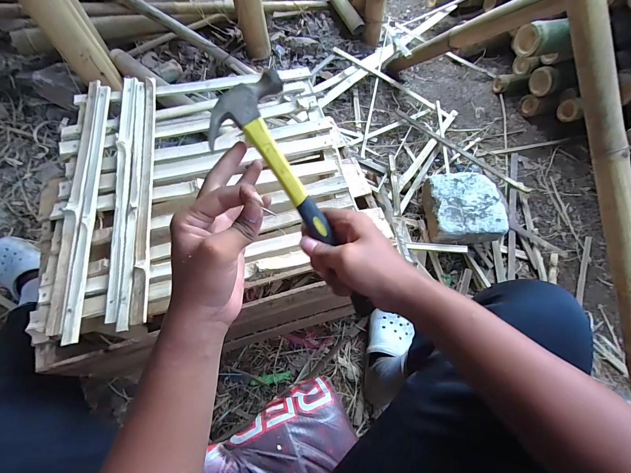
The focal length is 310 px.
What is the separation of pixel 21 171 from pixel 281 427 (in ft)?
3.679

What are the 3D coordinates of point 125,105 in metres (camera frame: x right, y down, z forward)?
(-0.384, -0.264, 0.628)

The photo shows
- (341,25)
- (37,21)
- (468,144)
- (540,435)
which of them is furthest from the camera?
(341,25)

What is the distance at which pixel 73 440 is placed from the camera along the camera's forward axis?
1.634 feet

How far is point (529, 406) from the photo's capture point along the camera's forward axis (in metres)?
0.268

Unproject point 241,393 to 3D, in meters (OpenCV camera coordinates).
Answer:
(-0.176, 0.376, 0.744)

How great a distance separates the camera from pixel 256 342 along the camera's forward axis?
2.634 feet

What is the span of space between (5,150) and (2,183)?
0.392ft

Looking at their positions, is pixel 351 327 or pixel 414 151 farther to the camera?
pixel 414 151

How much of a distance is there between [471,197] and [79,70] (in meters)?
1.197

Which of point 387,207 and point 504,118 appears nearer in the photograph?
point 387,207

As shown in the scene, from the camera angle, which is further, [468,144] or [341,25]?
[341,25]

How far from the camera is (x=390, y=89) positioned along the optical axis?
121.2 centimetres

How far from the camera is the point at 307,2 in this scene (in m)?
1.335

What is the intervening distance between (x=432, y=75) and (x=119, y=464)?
1.456 metres

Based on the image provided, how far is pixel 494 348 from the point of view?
272 mm

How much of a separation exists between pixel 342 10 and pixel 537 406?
4.735ft

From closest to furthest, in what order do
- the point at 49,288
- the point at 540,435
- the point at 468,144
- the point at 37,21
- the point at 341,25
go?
the point at 540,435
the point at 49,288
the point at 37,21
the point at 468,144
the point at 341,25

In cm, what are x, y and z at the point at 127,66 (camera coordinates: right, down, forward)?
(-64.5, -58.3, 106.5)

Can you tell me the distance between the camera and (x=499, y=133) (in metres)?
1.128

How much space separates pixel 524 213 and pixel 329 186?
2.546ft

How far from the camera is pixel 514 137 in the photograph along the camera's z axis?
1.135m

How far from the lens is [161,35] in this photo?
120.4cm
